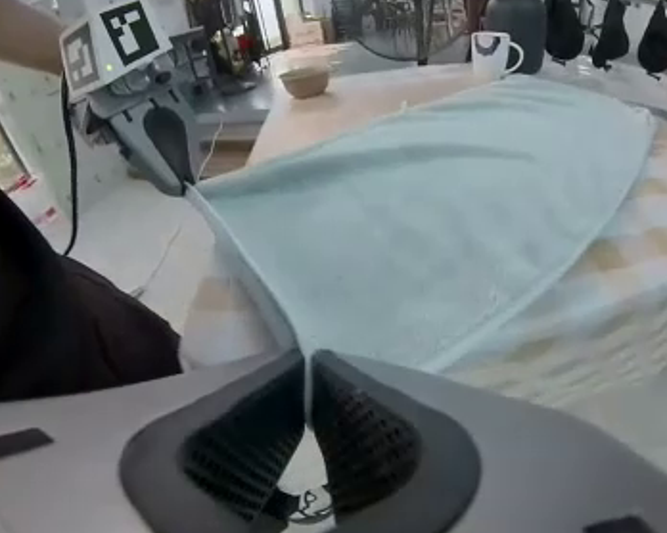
<question>camera to the point at (x=131, y=131) distance pls
[a] 0.3 ft
[b] 0.1 ft
[c] 0.2 ft
[d] 0.7 ft</question>
<answer>d</answer>
<question>Need the closer of the point at (x=223, y=48) and the point at (x=171, y=173) to the camera.
[a] the point at (x=171, y=173)
[b] the point at (x=223, y=48)</question>
<answer>a</answer>
<question>how far away is the point at (x=62, y=227) from the camera in this shot
[a] 3.9 ft
[b] 5.8 ft</question>
<answer>b</answer>
<question>Work out how far the point at (x=106, y=263) is from the camera's viewpoint.
[a] 10.5 ft
[b] 46.7 ft
[c] 22.2 ft
[d] 5.0 ft</question>
<answer>d</answer>
<question>Tell me how far it is between the point at (x=62, y=227) and the point at (x=89, y=215).
[a] 3.3 ft
[b] 0.8 ft
[c] 1.6 ft</question>
<answer>b</answer>
<question>Which is the far one, the point at (x=158, y=232) or the point at (x=89, y=215)?
[a] the point at (x=158, y=232)
[b] the point at (x=89, y=215)</question>
<answer>b</answer>
<question>Judging from the image, how far is the point at (x=106, y=263) from the point at (x=158, y=232)?
[a] 8.7 ft
[b] 4.6 ft
[c] 2.4 ft
[d] 1.3 ft</question>
<answer>d</answer>
